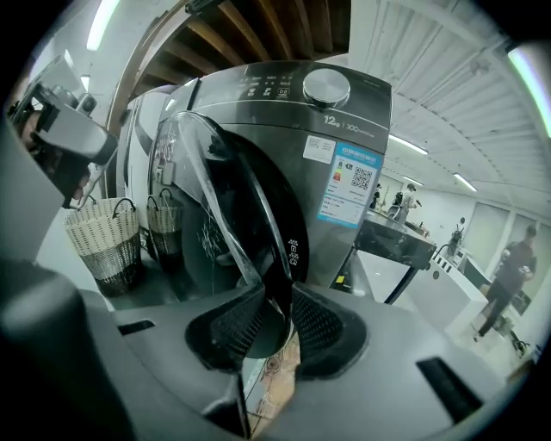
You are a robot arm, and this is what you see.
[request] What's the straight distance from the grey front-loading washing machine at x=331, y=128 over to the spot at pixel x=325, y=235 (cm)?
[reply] 16 centimetres
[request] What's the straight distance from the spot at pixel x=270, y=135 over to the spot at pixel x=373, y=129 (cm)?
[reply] 15 centimetres
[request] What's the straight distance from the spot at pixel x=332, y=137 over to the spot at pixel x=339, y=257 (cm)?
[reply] 18 centimetres
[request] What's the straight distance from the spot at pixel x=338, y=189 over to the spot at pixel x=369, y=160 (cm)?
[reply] 6 centimetres
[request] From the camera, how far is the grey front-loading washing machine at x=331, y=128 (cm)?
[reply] 15 centimetres
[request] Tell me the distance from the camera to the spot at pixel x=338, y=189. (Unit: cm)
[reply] 17 centimetres
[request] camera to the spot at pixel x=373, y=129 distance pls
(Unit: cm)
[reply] 14 centimetres
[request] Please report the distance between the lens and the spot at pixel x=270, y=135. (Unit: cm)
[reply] 17 centimetres
